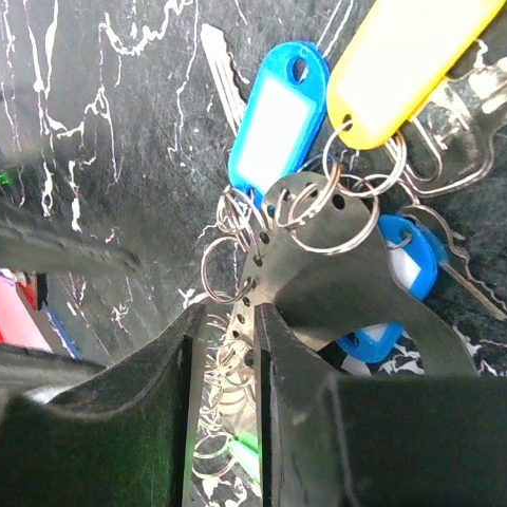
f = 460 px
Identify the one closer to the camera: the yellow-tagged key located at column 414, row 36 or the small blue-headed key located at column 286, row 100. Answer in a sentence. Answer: From the camera's viewpoint, the closer of the yellow-tagged key located at column 414, row 36 and the small blue-headed key located at column 286, row 100 is the yellow-tagged key.
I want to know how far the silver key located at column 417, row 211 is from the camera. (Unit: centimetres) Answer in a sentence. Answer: In this image, the depth of the silver key located at column 417, row 211 is roughly 10.4 centimetres.
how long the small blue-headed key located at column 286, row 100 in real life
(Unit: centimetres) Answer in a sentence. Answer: From one end to the other, the small blue-headed key located at column 286, row 100 is roughly 4.6 centimetres.
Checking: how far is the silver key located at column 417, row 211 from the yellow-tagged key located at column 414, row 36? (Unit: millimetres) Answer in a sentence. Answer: The segment joining the silver key located at column 417, row 211 and the yellow-tagged key located at column 414, row 36 has a length of 37 millimetres.
